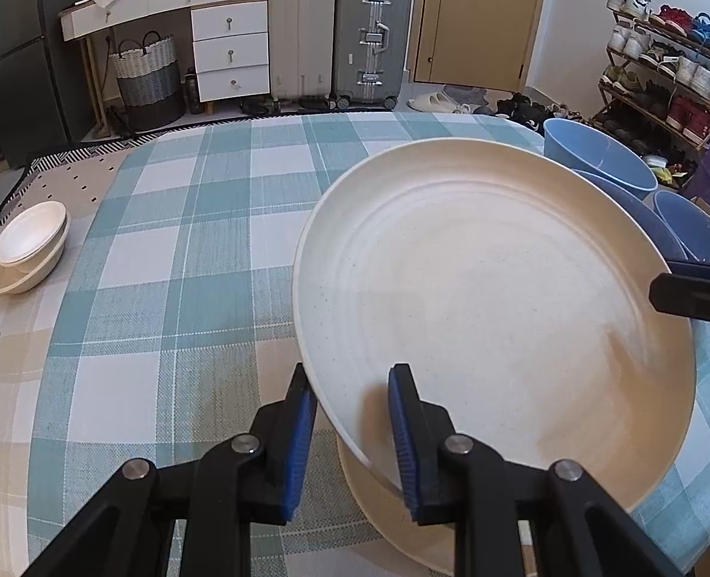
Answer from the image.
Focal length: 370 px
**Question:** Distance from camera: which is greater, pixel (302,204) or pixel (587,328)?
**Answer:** pixel (302,204)

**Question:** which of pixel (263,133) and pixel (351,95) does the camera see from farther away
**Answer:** pixel (351,95)

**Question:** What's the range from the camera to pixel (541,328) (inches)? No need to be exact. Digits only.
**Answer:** 8

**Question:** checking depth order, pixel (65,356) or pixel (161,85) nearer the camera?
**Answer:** pixel (65,356)

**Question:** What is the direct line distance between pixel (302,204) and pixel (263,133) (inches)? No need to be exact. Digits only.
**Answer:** 9

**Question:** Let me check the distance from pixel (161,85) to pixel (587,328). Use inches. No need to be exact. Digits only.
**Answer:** 86

